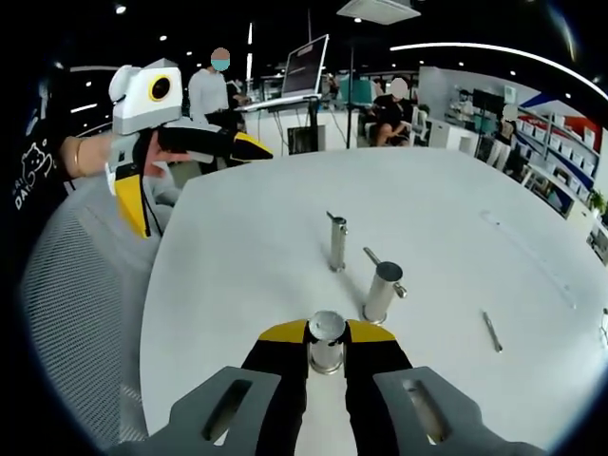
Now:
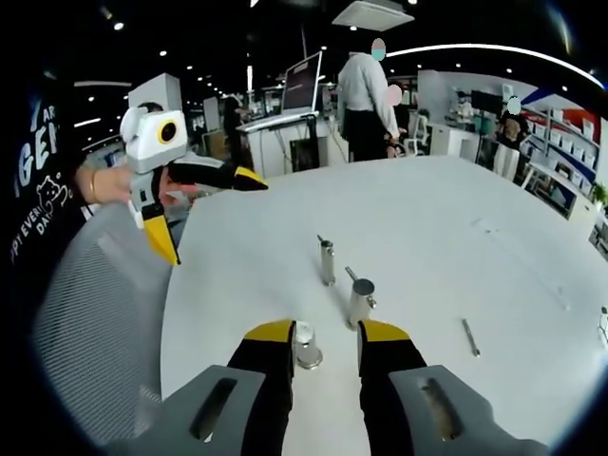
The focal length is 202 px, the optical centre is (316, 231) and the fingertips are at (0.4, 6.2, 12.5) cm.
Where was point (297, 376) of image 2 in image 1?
[310, 378]
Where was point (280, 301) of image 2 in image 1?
[282, 287]
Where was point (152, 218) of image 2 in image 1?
[125, 179]
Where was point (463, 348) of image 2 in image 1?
[485, 343]
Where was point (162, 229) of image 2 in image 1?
[134, 191]
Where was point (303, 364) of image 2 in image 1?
[319, 368]
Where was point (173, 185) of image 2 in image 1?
[162, 154]
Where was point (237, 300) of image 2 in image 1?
[230, 284]
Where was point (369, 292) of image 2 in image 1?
[396, 277]
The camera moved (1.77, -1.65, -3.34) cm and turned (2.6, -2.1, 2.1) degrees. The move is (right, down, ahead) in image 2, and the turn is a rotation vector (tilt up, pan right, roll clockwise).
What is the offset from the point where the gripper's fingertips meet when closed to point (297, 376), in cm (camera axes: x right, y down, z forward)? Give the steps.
In image 1: (310, 378)
Lens distortion: too large to triangulate
Depth by eye ≈ 15.4 cm
Right of the camera ≈ -1.8 cm
Down from the camera ≈ 13.7 cm
From the fingertips = (right, down, depth) - fingertips = (-1.8, 13.7, 15.4) - (0.4, 6.2, 12.5) = (-2.2, 7.5, 2.9) cm
Is that point where the fingertips would close? no
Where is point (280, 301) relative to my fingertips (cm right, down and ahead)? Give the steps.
In image 1: (282, 287)
Lens distortion: too large to triangulate
Depth by eye ≈ 23.0 cm
Right of the camera ≈ -4.3 cm
Down from the camera ≈ 8.4 cm
From the fingertips = (right, down, depth) - fingertips = (-4.3, 8.4, 23.0) - (0.4, 6.2, 12.5) = (-4.7, 2.2, 10.5) cm
Is that point where the fingertips would close? no
